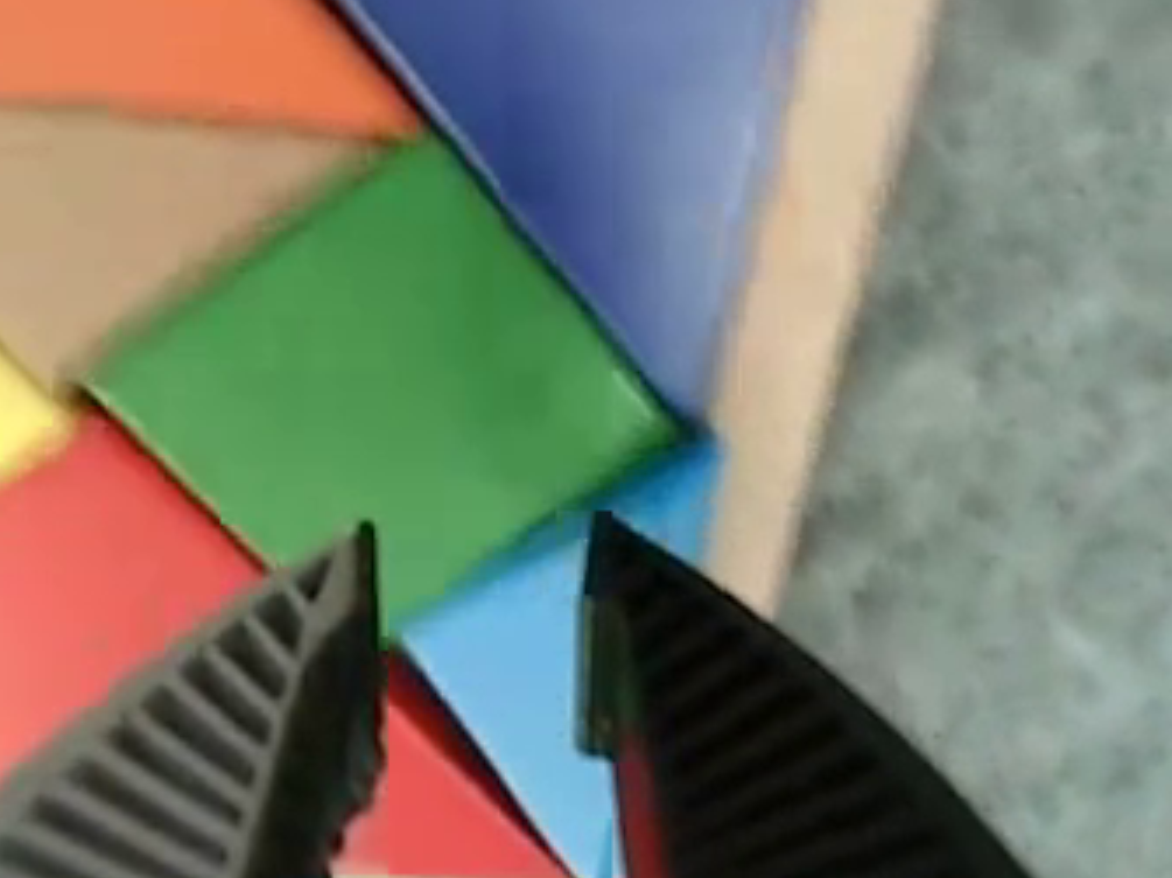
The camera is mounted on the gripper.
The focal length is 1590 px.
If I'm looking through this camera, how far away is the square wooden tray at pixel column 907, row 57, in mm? 116
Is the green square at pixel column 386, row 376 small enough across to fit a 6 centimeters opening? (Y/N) Y.
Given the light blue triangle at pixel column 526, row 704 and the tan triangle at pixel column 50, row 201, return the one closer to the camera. tan triangle
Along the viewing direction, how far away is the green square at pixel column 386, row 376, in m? 0.125
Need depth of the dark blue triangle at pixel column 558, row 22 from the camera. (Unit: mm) 114
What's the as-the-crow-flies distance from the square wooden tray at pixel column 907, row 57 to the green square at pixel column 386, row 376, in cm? 4.6
